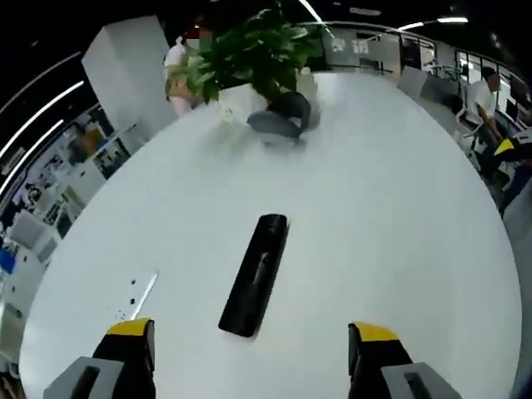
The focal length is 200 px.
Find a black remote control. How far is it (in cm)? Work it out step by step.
Position in the image: (255, 274)
Edge pixels: (240, 267), (274, 280)
Size in pixels = √((274 − 240)² + (280 − 267)²) = 36 px
Real size ≈ 4.1 cm
Depth = focal length × real size / size in pixels = 200 × 4.1 / 36 = 22.8 cm
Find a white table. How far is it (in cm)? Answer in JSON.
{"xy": [392, 219], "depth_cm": 21.3}
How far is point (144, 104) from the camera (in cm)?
188.9
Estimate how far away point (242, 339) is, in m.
0.177
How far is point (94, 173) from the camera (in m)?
1.613
